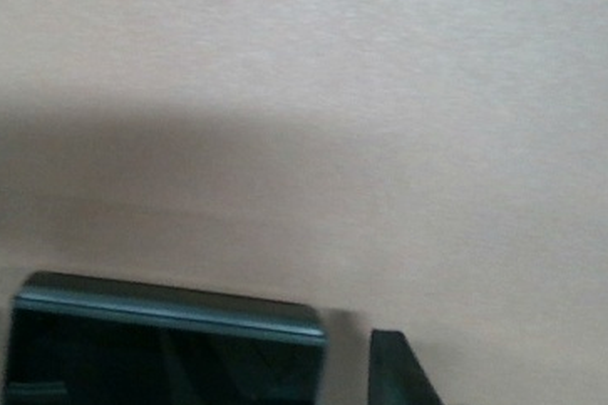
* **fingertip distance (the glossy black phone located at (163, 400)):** 1.7 centimeters.
